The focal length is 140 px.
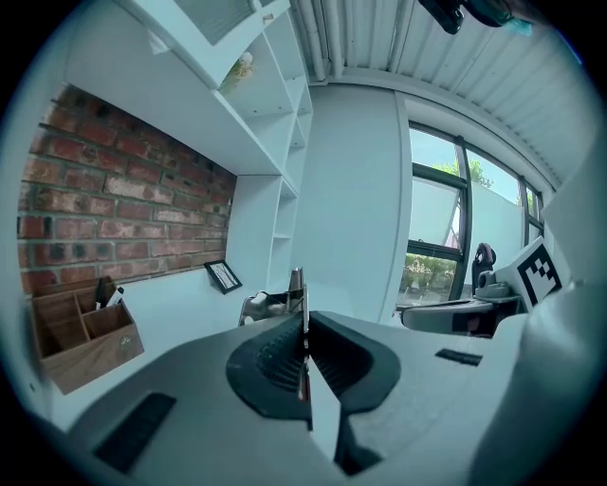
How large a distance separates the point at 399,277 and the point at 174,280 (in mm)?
1373

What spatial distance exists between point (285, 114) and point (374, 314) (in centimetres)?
146.4

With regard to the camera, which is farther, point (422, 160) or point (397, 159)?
point (422, 160)

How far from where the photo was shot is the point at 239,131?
29.4 cm

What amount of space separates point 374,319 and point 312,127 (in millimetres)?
1754

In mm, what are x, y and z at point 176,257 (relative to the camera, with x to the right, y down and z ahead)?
(-493, 59, 445)

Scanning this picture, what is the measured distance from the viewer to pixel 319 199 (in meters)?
1.09

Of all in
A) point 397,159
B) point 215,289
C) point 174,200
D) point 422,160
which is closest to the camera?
point 174,200

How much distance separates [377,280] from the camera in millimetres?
1045

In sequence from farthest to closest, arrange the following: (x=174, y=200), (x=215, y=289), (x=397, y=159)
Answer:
(x=397, y=159), (x=215, y=289), (x=174, y=200)

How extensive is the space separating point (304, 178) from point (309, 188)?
0.299 ft

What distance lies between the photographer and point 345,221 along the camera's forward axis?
1.06 metres

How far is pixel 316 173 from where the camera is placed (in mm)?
1085

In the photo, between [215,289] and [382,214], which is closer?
[215,289]

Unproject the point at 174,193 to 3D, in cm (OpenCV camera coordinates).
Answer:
(-46.6, -17.6, 39.2)

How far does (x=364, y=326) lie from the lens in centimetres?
7.6

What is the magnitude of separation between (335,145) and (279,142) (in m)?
0.74

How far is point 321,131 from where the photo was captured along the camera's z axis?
3.522 ft

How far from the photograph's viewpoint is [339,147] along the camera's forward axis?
1057mm

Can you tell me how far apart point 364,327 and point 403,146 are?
60.28 inches

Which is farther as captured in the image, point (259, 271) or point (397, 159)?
point (397, 159)

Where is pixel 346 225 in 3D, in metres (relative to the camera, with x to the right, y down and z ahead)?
(0.321, -0.130, 1.065)

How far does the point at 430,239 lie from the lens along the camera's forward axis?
1.29 meters
